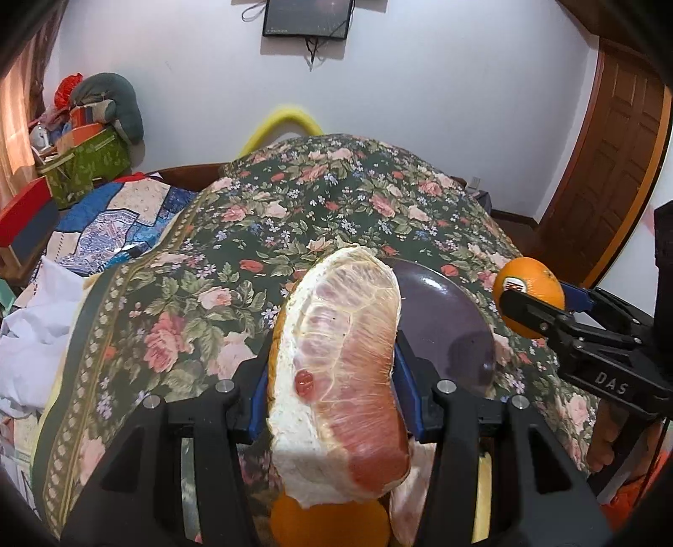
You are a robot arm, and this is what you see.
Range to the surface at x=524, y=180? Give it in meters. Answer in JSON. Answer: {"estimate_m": 1.57}
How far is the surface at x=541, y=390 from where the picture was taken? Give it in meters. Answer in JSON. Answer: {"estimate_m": 0.19}
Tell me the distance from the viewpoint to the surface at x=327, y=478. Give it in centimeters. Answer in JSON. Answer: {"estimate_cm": 7}
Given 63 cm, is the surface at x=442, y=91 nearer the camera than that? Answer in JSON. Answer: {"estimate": false}
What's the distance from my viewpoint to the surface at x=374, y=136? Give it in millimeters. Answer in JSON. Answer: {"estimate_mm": 1314}
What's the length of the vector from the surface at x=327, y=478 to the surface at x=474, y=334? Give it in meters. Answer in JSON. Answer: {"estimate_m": 0.23}
